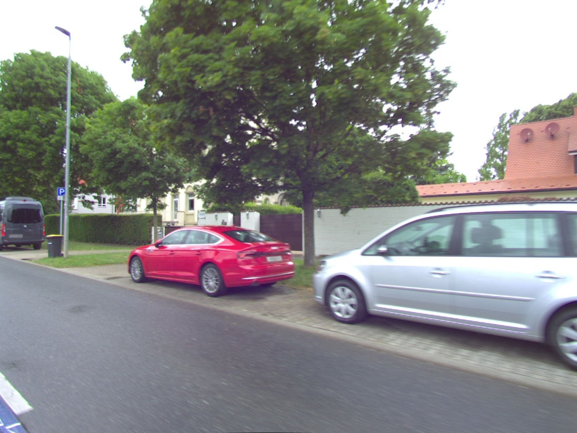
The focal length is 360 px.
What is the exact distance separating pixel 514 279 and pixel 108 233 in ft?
92.4

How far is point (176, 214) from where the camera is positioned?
32.9m

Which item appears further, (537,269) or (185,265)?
(185,265)

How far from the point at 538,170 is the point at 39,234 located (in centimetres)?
3093

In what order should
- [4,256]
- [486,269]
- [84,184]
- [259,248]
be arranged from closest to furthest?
1. [486,269]
2. [259,248]
3. [4,256]
4. [84,184]

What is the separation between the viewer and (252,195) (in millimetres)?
9277

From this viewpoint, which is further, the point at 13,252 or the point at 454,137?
the point at 13,252

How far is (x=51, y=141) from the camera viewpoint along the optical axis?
779 inches

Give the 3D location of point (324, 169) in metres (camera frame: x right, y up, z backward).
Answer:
(0.98, 1.26, -9.98)

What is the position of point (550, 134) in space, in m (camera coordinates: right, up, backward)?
(18.09, 5.54, -25.92)

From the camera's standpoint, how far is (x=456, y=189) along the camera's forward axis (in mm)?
26179

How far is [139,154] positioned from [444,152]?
1095 centimetres

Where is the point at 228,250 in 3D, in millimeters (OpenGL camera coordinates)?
(-1149, -626, -6769)

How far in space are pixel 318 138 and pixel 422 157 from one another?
2201mm

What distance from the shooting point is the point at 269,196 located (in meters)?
11.2

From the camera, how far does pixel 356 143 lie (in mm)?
9004

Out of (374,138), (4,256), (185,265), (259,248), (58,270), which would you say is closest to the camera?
(259,248)

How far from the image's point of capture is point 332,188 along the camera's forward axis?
9.78 metres

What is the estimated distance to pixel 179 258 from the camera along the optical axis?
7504mm

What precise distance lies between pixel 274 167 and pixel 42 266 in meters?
9.51

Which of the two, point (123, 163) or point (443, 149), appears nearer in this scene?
point (443, 149)

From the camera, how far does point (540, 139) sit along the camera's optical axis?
86.5ft

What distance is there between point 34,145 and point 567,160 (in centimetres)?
3308
